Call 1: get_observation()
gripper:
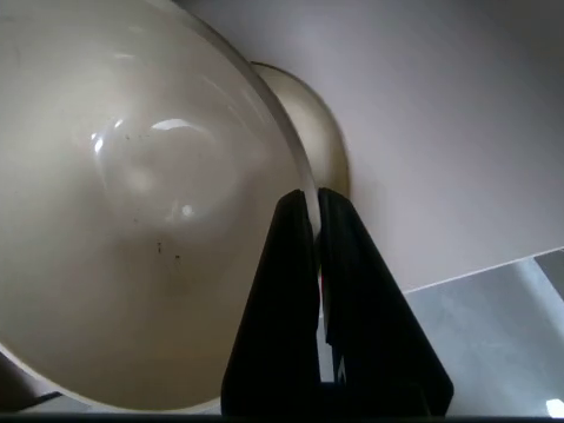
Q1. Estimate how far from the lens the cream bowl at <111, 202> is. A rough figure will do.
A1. 19 centimeters

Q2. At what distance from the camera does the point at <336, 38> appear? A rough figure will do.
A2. 21 centimeters

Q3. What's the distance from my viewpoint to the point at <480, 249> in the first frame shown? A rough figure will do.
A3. 18 centimeters

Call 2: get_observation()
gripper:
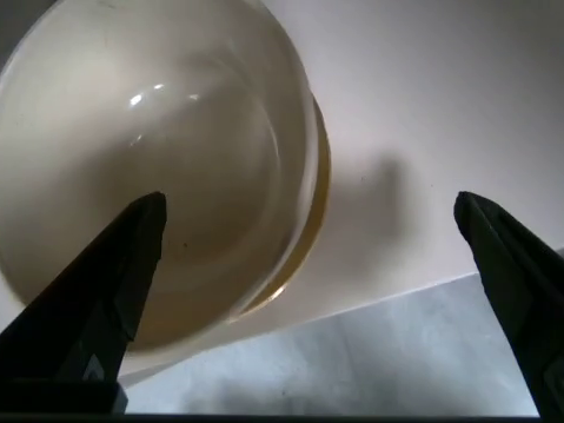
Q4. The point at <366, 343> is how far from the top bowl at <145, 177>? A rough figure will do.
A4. 48 centimeters

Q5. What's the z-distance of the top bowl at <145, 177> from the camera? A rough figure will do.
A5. 19 centimeters

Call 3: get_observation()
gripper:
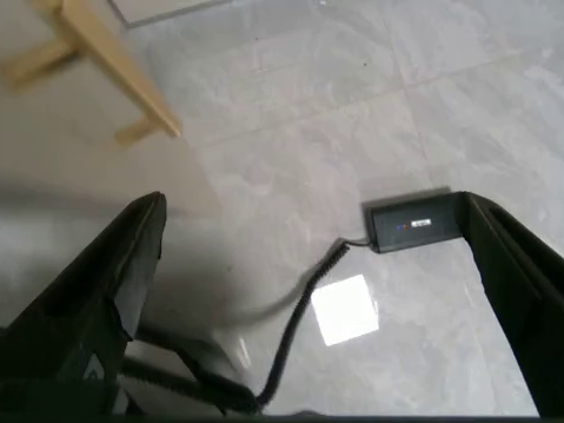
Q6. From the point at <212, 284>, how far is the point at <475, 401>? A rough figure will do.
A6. 65 centimeters

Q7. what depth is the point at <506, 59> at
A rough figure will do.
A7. 88 centimeters

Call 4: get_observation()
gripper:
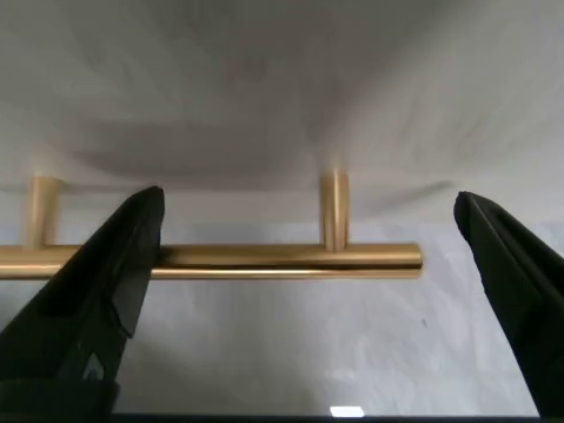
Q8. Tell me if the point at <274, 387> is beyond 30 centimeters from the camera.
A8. yes

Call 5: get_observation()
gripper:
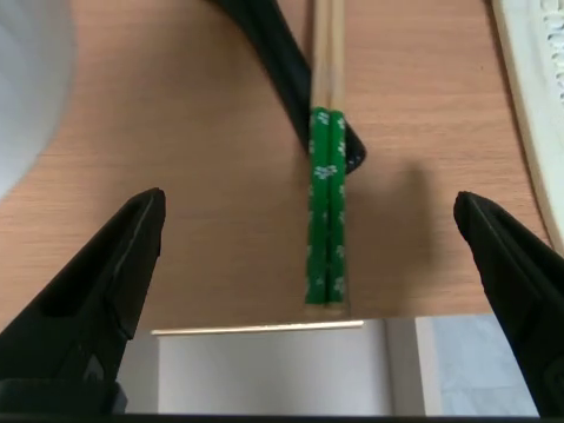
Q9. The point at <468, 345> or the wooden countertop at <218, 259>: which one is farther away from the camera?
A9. the point at <468, 345>

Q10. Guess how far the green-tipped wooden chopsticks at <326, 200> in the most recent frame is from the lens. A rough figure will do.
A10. 15 centimeters

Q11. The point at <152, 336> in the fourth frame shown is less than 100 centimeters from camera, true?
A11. yes

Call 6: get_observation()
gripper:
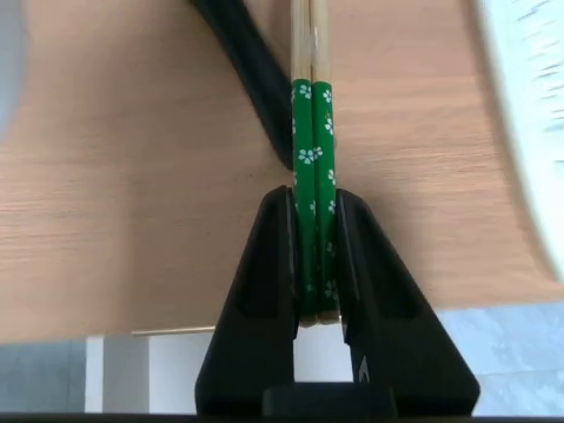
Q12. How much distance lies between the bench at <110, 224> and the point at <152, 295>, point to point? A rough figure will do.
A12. 3 centimeters

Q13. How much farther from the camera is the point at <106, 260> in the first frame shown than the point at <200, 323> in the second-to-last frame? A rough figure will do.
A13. 4 centimeters

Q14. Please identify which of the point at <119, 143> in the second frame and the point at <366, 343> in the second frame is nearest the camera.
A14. the point at <119, 143> in the second frame

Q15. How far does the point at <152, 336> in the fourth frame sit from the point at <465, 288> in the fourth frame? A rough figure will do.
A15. 44 centimeters

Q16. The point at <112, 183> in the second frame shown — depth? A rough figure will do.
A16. 19 centimeters

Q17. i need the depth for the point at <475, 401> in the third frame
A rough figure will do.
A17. 87 centimeters

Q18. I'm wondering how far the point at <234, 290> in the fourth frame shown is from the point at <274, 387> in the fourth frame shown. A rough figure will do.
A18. 14 centimeters

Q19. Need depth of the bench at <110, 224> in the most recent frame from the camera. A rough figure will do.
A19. 15 centimeters

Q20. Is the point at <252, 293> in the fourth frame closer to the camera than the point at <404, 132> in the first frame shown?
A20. no

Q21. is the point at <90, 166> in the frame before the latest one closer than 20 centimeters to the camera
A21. yes

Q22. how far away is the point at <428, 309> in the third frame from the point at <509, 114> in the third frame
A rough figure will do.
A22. 48 centimeters

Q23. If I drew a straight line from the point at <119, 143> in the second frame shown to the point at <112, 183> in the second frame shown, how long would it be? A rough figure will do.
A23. 2 centimeters

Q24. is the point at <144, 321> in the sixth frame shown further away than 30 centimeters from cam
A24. no

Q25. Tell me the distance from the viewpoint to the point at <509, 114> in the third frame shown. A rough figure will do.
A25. 87 centimeters

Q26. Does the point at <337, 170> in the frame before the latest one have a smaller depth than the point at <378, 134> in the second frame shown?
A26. yes

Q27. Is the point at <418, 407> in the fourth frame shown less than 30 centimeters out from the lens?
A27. no

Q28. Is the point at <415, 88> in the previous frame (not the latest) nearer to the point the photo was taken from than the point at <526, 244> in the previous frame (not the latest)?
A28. no

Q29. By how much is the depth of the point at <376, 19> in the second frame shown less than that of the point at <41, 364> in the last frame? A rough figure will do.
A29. 68 centimeters

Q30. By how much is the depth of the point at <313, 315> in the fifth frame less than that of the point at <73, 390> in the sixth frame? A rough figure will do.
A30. 71 centimeters

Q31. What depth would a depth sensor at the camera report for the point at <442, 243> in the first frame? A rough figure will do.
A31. 19 centimeters

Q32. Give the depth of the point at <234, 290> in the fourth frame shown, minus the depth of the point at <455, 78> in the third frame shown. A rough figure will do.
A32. -33 centimeters

